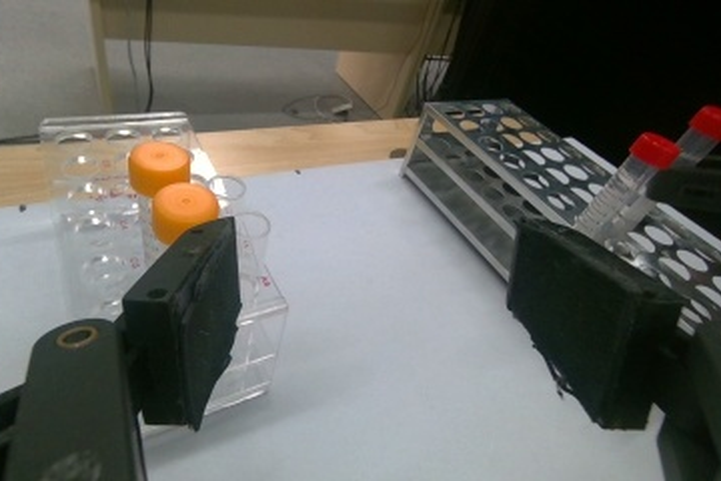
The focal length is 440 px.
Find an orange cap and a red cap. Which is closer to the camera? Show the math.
Orange cap: at (185, 201), depth: about 13.6 cm
Red cap: at (715, 121), depth: about 23.6 cm
Comparison: 13.6 < 23.6
Closer to the camera: orange cap
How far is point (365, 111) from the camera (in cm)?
202.1
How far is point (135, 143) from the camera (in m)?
0.24
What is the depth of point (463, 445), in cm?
22.7
